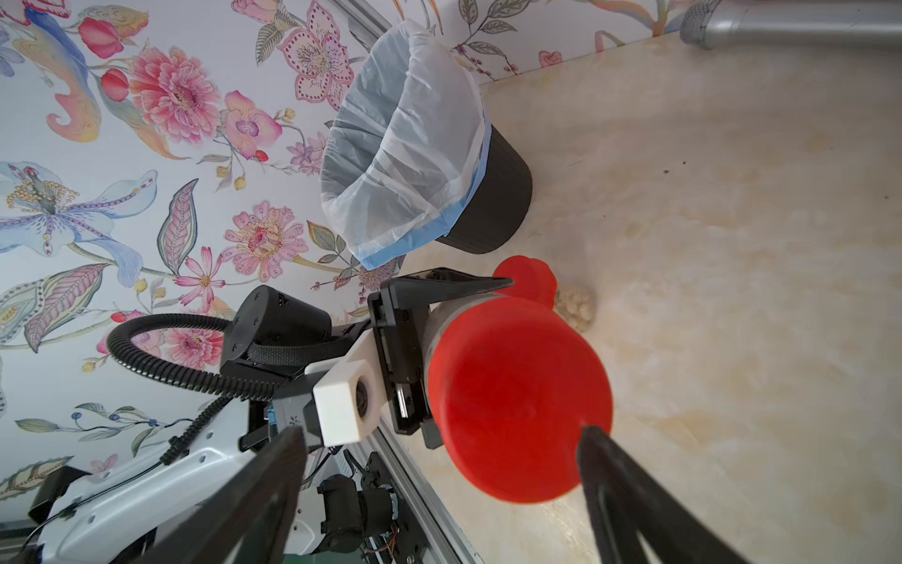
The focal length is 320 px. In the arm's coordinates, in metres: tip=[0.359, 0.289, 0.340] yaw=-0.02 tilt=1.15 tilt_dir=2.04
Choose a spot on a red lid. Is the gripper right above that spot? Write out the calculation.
Red lid: pixel (518, 379)
Spot straight below the gripper: (487, 449)
Offset right in the picture ≈ 0.013 m
Offset up in the picture ≈ 0.021 m
Picture right, in the arm's axes = (cos(yaw), sin(yaw)) = (cos(-0.02), sin(-0.02)) = (1.000, -0.020)
Picture up, in the arm's axes = (-sin(yaw), cos(yaw)) = (0.020, 1.000)
Move = offset right × picture right + offset up × picture up = 0.013 × (1.000, -0.020) + 0.021 × (0.020, 1.000) = (0.013, 0.021) m
New position = tip + move = (0.359, 0.289) + (0.013, 0.021) = (0.372, 0.310) m
Distance to move = √(0.013² + 0.021²) = 0.025 m
Lined up (within 0.02 m)? 0.025 ≥ 0.02, so no
